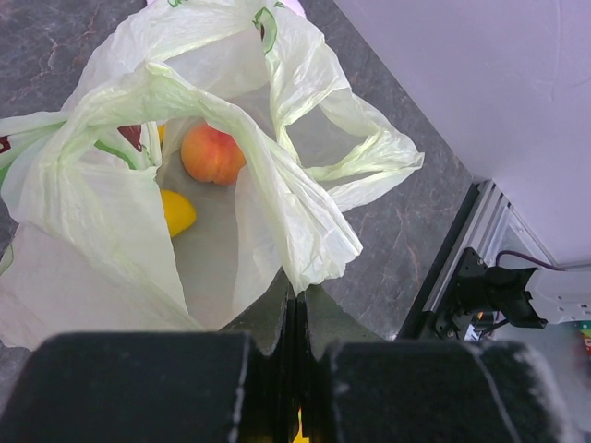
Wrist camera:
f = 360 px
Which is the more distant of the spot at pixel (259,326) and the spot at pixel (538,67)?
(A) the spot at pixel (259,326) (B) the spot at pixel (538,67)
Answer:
(B)
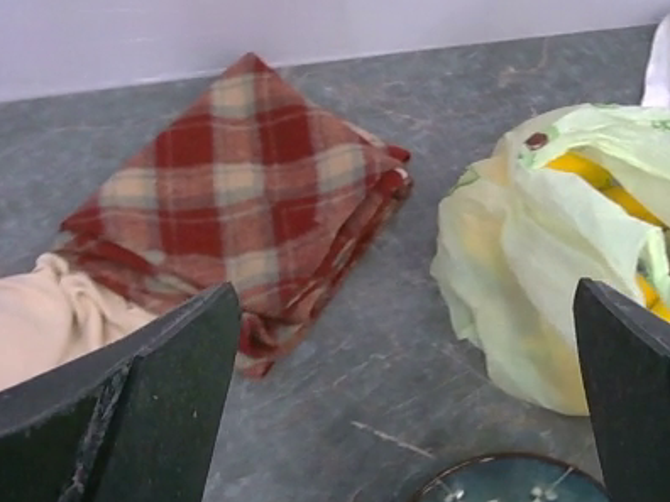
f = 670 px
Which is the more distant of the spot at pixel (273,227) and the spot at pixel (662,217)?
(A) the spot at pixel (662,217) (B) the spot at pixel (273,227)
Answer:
(B)
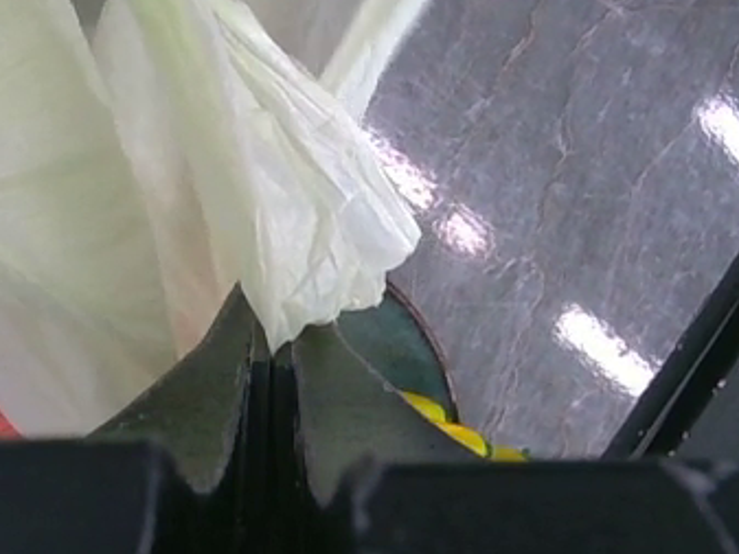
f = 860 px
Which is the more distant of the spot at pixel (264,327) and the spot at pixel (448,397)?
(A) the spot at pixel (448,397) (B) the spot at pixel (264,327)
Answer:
(A)
